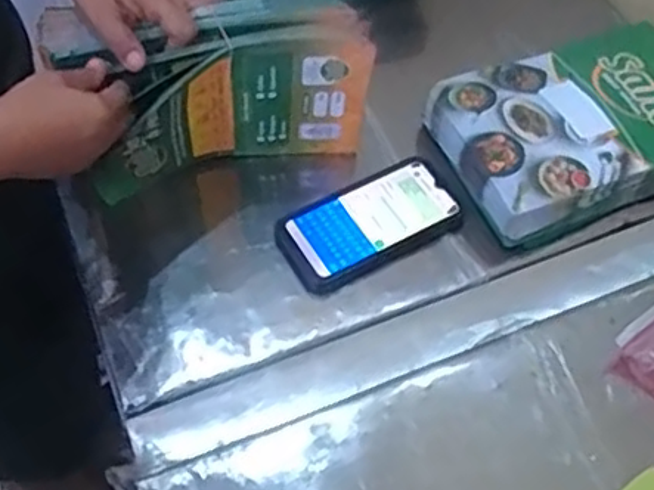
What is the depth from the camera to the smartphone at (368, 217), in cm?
73.6
